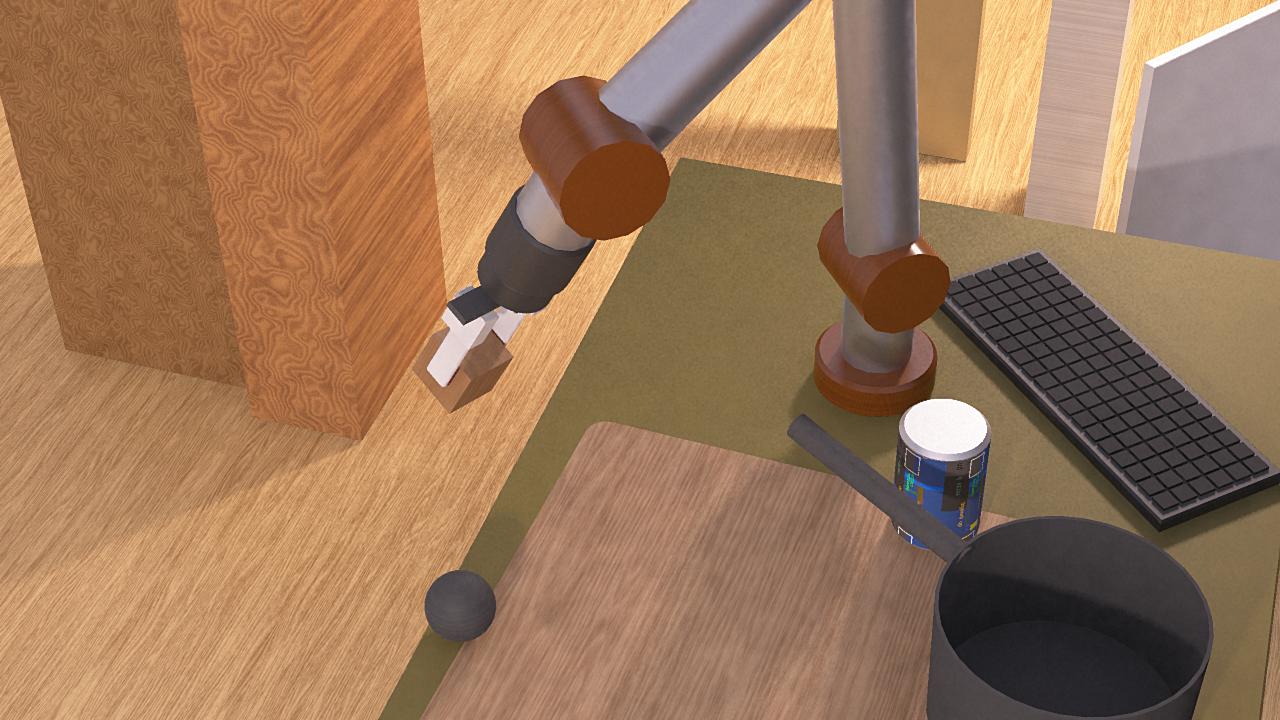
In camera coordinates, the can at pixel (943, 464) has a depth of 5.3 ft.
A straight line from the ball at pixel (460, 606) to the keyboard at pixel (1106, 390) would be 2.0 ft long.
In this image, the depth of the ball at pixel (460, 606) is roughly 5.2 ft.
